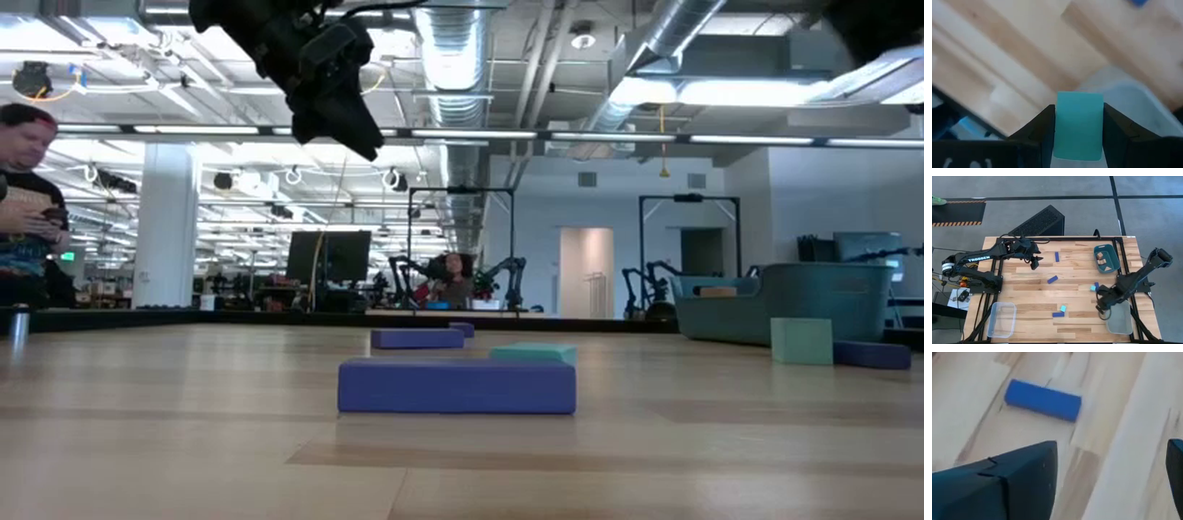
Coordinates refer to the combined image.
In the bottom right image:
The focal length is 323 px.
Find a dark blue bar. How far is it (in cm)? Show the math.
Location: (1044, 400)
Edge pixels: (1006, 390), (1079, 410)
Apparent size = sqrt((1079 - 1006)^2 + (410 - 390)^2) = 76 px
Physical size ≈ 7.7 cm
Depth = focal length * physical size / apparent size = 323 * 7.7 / 76 = 32.7 cm
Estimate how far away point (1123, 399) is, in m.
0.341
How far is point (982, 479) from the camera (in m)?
0.063
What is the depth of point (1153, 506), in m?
0.291
